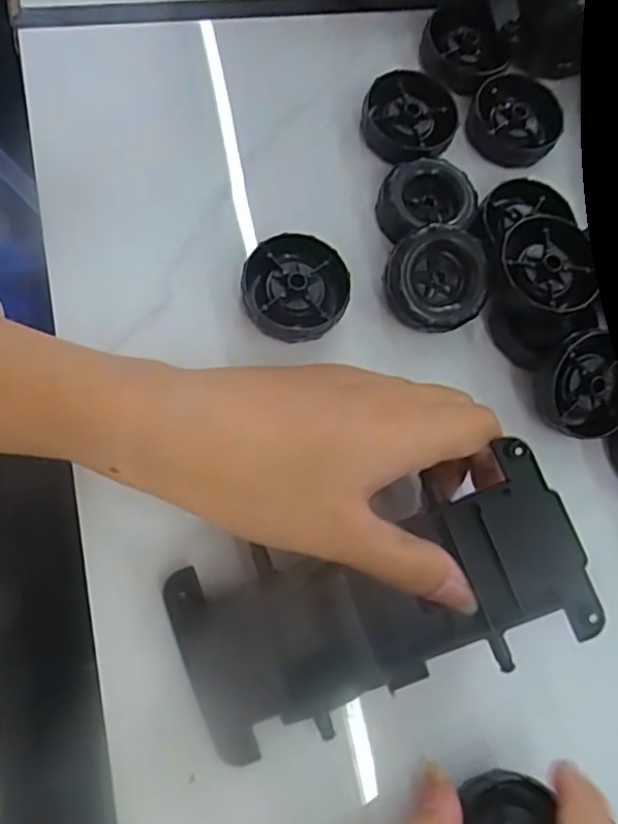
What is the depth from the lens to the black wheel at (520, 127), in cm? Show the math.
Edges: (465, 122), (564, 122)
Physical size across the line of sight ≈ 5.1 cm
Size in the image = 564 − 465 = 99 px
Focal length ≈ 620 px
Distance = focal length × physical size / size in the image = 620 × 5.1 / 99 = 31.9 cm
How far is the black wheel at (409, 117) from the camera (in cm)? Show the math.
Edges: (360, 117), (458, 117)
Physical size across the line of sight ≈ 4.8 cm
Size in the image = 458 − 360 = 98 px
Distance = focal length × physical size / size in the image = 620 × 4.8 / 98 = 30.4 cm
